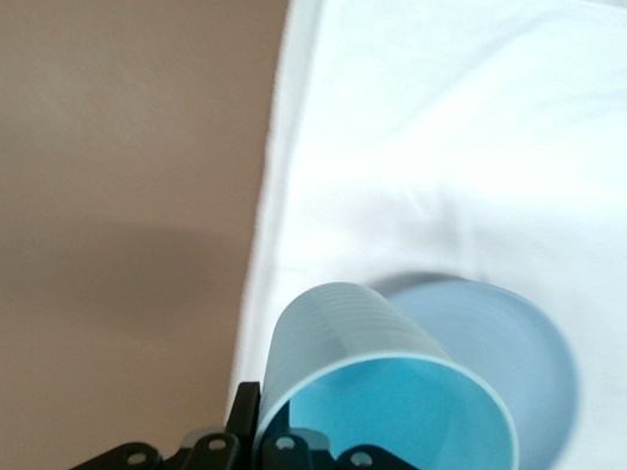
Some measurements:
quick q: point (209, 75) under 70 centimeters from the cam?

Yes

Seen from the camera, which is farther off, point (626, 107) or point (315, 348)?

point (626, 107)

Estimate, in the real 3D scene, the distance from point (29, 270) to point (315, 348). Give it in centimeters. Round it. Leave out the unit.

27

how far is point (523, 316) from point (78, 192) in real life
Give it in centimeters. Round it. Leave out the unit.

33

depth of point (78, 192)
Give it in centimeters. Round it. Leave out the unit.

31

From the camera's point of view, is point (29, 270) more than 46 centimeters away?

No

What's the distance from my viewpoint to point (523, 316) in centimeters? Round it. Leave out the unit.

34

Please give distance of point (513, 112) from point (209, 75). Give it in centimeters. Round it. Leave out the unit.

21

